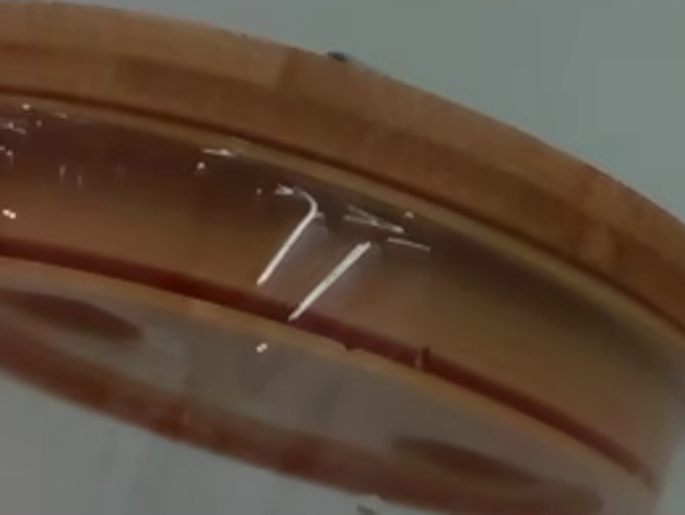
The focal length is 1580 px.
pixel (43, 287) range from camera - 8.8 inches
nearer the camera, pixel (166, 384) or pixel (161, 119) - pixel (161, 119)
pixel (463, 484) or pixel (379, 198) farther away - pixel (463, 484)
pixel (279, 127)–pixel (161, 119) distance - 0.6 inches
